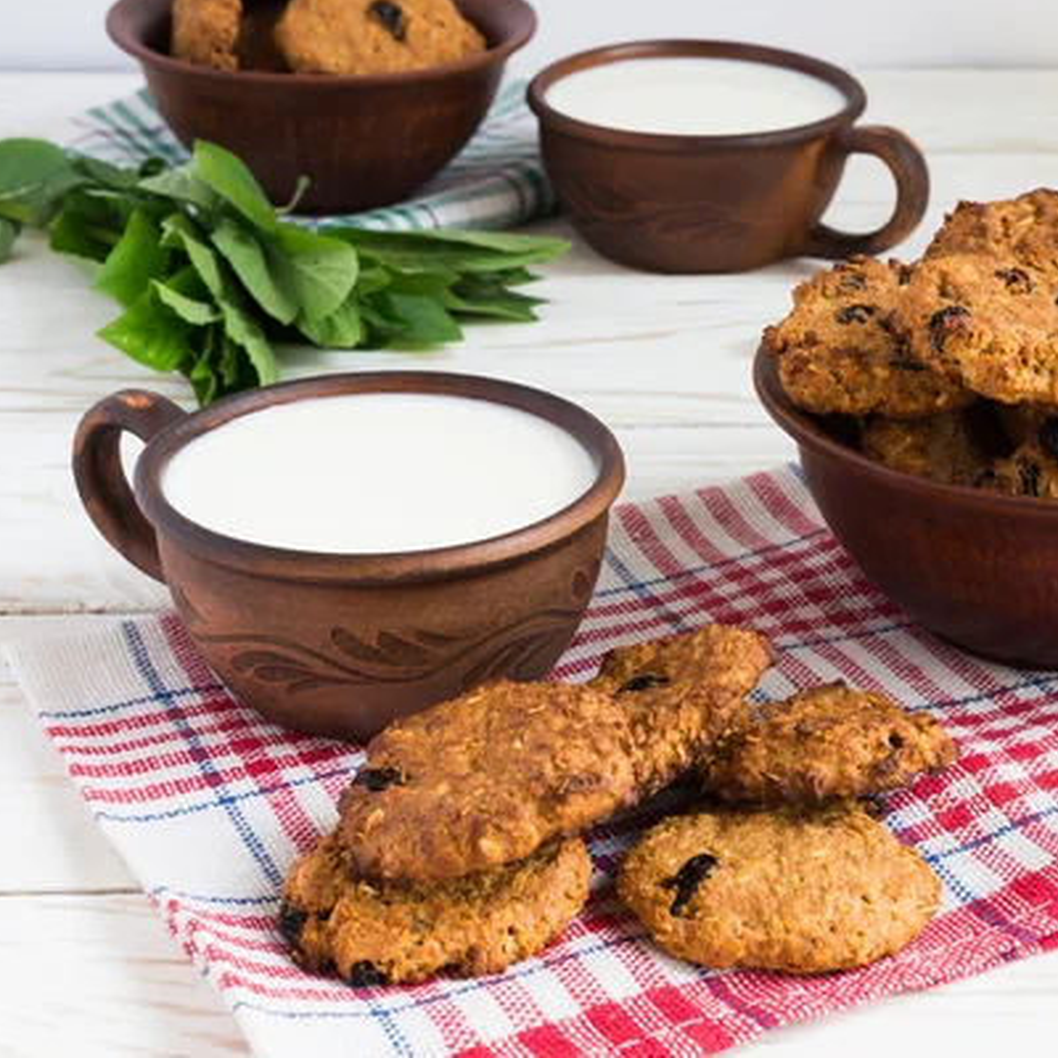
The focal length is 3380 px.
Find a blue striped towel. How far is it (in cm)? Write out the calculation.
Location: (445, 202)
Opposite edges: (70, 144), (546, 181)
Apparent size = sqrt((546 - 70)**2 + (181 - 144)**2) = 477 px
Real size ~ 18.4 cm
Distance from the camera = focal length * real size / apparent size = 3380 * 18.4 / 477 = 130.4 cm
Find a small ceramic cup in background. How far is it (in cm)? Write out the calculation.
Location: (720, 173)
Opposite edges: (546, 162), (927, 189)
Apparent size = sqrt((927 - 546)**2 + (189 - 162)**2) = 382 px
Real size ~ 13.7 cm
Distance from the camera = focal length * real size / apparent size = 3380 * 13.7 / 382 = 121.2 cm
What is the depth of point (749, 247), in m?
1.232
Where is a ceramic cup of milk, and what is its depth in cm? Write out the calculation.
Location: (358, 535)
Opposite edges: (88, 514), (601, 546)
Apparent size = sqrt((601 - 88)**2 + (546 - 514)**2) = 514 px
Real size ~ 13.1 cm
Distance from the camera = focal length * real size / apparent size = 3380 * 13.1 / 514 = 86.1 cm
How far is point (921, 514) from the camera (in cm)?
87.0
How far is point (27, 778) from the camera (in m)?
0.866
